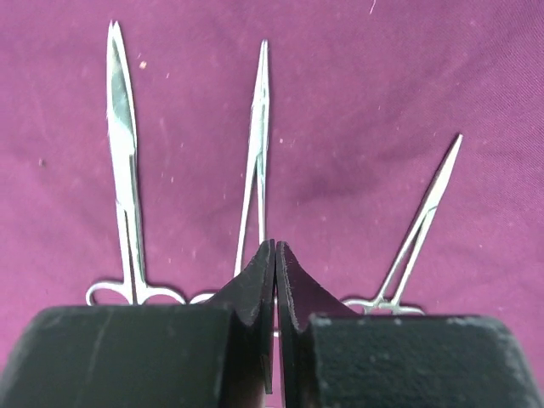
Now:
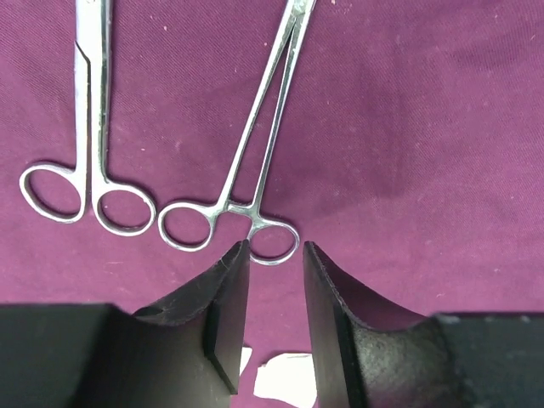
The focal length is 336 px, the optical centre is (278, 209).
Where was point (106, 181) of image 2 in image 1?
[147, 287]
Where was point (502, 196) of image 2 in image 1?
[468, 246]
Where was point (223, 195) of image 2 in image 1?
hidden
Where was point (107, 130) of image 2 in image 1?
[143, 251]
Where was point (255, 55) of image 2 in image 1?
[236, 184]
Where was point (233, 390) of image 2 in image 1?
on the gripper
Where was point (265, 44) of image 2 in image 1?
[241, 175]
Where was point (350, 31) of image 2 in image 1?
[298, 156]
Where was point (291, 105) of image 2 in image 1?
[271, 211]
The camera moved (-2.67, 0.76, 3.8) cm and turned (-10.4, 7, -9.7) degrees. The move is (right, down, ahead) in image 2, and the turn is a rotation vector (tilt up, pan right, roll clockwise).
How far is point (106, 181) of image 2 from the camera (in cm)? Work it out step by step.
Same point in image 1: (147, 287)
Lens distortion: small
Corrected for the turn = (147, 287) rotated by (10.4, -7, 9.7) degrees = (94, 200)
Disparity in y = 200 - 181 = 19 px
Pixels from centre = 200 - 209 = -9 px
Depth = (focal length * move down - pixels from centre * move ahead) / disparity = (336 * 0.76 - (-9) * 3.8) / 19 = (255.36 - (-34.2)) / 19 = 289.56 / 19 = 15.2 cm
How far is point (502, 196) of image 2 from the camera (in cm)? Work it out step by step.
Same point in image 1: (468, 246)
Lens distortion: small
Corrected for the turn = (468, 246) rotated by (10.4, -7, 9.7) degrees = (412, 211)
Disparity in x = 412 - 502 = -90 px
Pixels from centre = 412 - 278 = 134 px
Depth = (focal length * move right - pixels from centre * move ahead) / disparity = (336 * (-2.67) - 134 * 3.8) / (-90) = (-897.12 - 509.2) / (-90) = -1406.32 / (-90) = 15.6 cm
